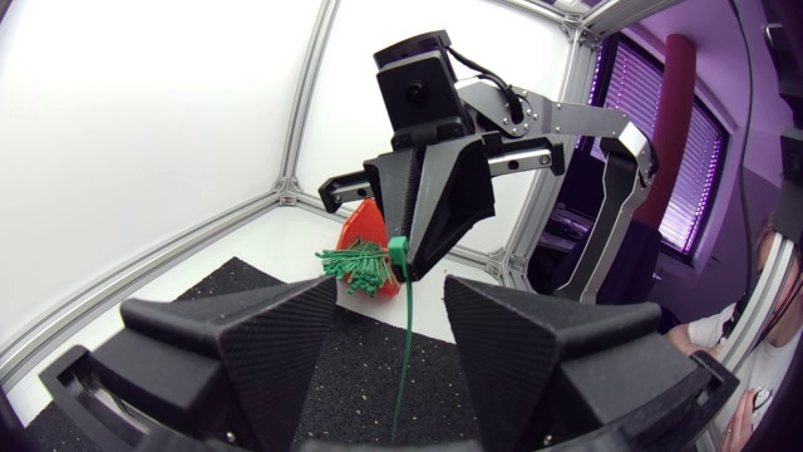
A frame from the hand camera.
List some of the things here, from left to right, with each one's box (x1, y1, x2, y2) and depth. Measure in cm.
1. black speckled mat: [26, 257, 479, 452], 30.6 cm
2. orange plastic container: [336, 198, 399, 296], 71.2 cm
3. black monitor: [556, 149, 605, 221], 167.3 cm

